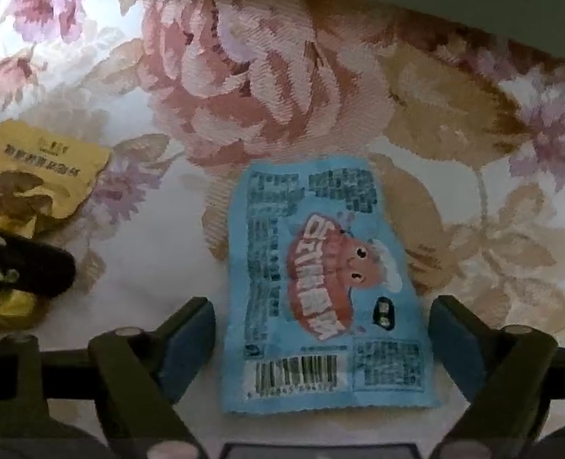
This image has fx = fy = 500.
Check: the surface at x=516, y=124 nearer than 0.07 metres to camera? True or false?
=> false
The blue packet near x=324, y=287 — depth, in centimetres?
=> 15.4 centimetres, roughly.
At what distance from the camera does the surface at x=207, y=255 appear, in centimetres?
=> Looks like 17.7 centimetres.
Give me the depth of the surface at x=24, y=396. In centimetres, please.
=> It's about 6.8 centimetres away.
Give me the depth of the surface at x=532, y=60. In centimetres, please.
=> It's roughly 15.2 centimetres from the lens.
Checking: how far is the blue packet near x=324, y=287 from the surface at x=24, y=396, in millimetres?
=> approx 102 millimetres
